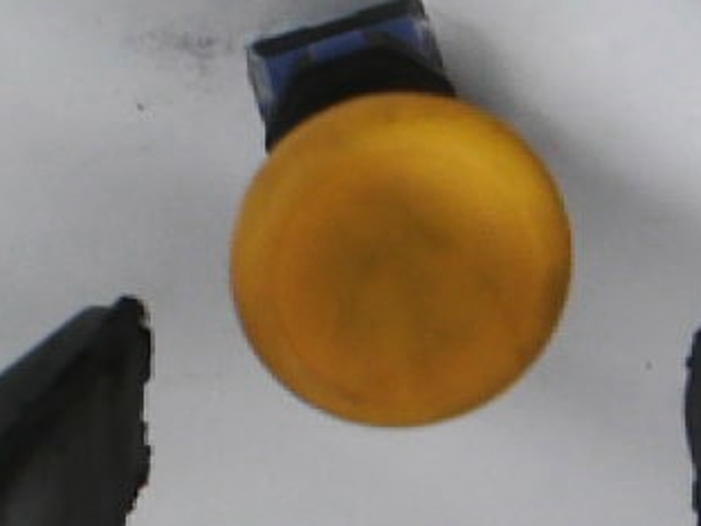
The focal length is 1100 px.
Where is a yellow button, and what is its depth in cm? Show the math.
Position in the image: (403, 230)
Edge pixels: (232, 259), (569, 259)
Apparent span = 569 − 232 = 337 px
Real span ≈ 3.7 cm
Depth = focal length × real span / apparent span = 1100 × 3.7 / 337 = 12.1 cm
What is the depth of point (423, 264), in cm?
12.0
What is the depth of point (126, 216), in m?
0.193
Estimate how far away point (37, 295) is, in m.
0.195
